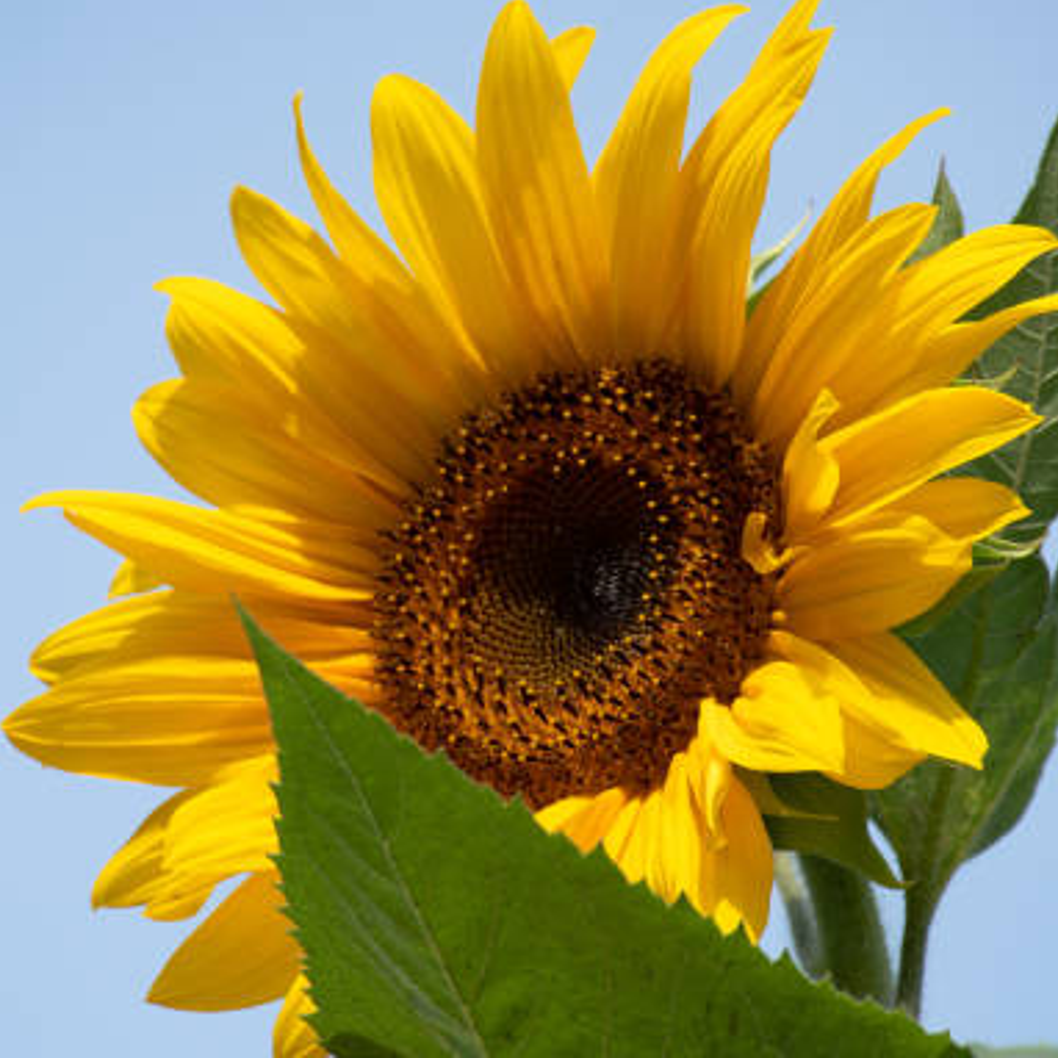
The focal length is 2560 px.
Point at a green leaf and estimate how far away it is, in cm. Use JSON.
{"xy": [1056, 342], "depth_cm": 61.1}
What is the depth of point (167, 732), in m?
0.649
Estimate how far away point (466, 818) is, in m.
0.400
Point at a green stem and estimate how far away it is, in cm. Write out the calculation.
Position in the image: (848, 929)
Opposite edges: (815, 854), (876, 1001)
Span in pixels = √((876 - 815)² + (1001 - 854)²) = 159 px
Actual span ≈ 3.7 cm
Distance from the camera = focal length × actual span / span in pixels = 2560 × 3.7 / 159 = 59.6 cm
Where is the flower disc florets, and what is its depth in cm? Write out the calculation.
Position in the image: (574, 583)
Opposite edges: (469, 771), (691, 383)
Span in pixels = √((691 - 469)² + (771 - 383)²) = 447 px
Actual span ≈ 11.9 cm
Distance from the camera = focal length × actual span / span in pixels = 2560 × 11.9 / 447 = 68.2 cm
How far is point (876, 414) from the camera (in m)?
0.569
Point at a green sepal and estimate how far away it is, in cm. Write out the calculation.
Position in the image: (821, 821)
Opposite edges: (743, 774), (901, 879)
Span in pixels = √((901 - 743)² + (879 - 774)²) = 190 px
Actual span ≈ 4.2 cm
Distance from the camera = focal length × actual span / span in pixels = 2560 × 4.2 / 190 = 56.6 cm
